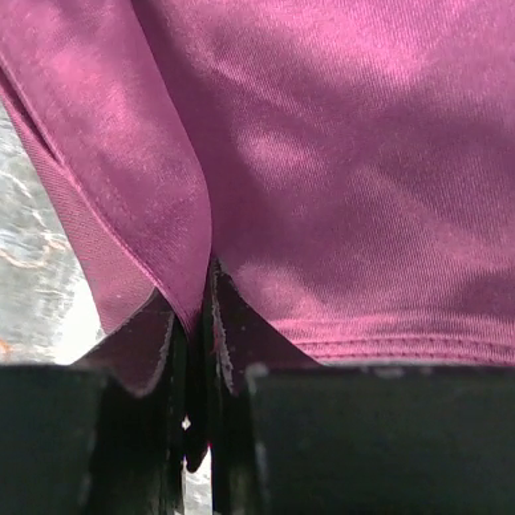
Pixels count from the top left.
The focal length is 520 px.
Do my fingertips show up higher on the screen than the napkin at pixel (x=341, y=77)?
no
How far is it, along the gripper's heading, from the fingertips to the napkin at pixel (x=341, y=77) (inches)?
0.7in
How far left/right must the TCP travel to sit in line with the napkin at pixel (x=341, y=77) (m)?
right: 0.034m
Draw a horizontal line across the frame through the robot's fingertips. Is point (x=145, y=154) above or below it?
above
